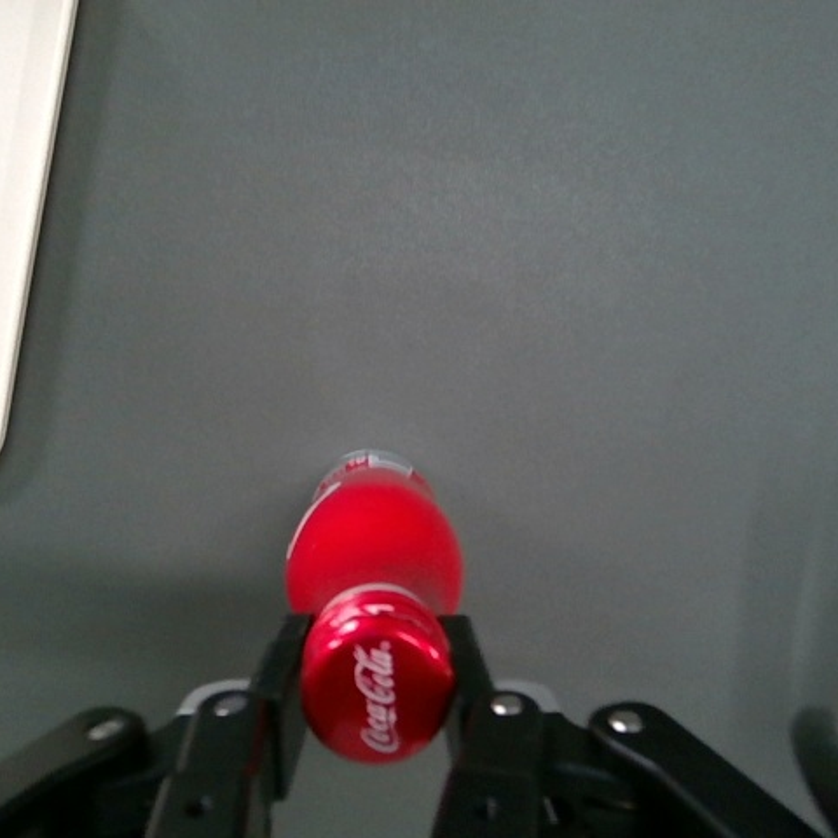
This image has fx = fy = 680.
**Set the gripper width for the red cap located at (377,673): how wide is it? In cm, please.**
2.7 cm.

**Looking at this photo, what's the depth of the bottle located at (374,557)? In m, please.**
0.158 m.

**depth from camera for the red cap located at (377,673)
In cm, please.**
11.9 cm.

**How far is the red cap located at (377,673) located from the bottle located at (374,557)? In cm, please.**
4.1 cm.

